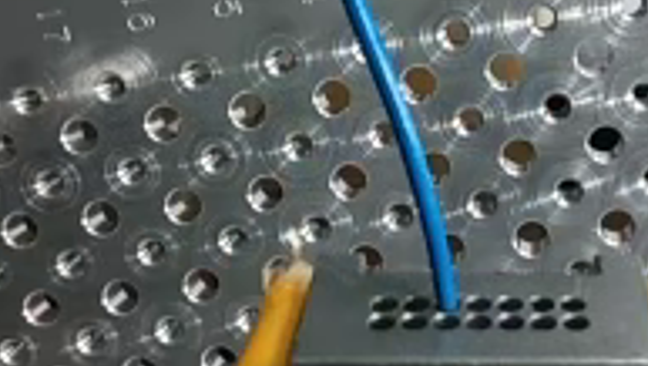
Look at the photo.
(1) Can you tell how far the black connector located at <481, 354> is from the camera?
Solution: 4 inches
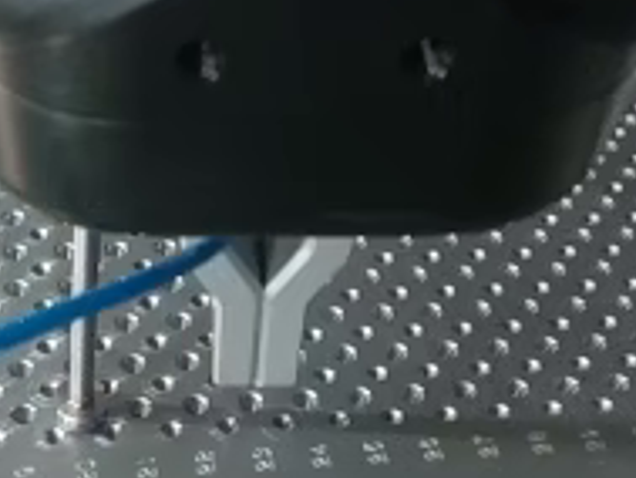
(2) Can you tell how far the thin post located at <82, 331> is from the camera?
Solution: 12 inches
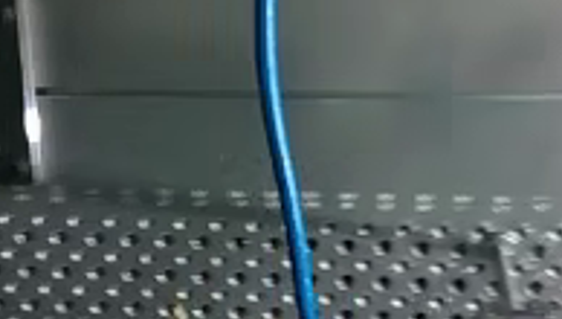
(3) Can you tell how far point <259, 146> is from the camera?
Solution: 18 inches
